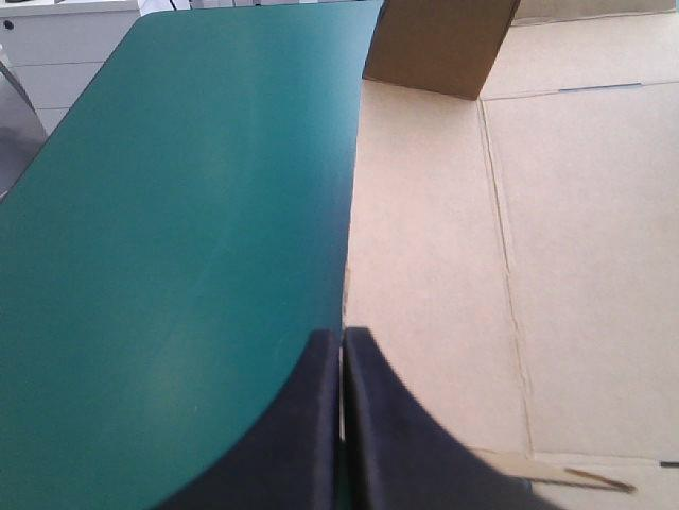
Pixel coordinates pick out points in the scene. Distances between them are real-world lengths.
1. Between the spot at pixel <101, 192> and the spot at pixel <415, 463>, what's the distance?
416 mm.
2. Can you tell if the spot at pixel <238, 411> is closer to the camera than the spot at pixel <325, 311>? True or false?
True.
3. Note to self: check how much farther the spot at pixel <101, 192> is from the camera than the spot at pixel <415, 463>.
361 mm.
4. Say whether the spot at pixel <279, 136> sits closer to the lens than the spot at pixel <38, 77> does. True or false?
True.
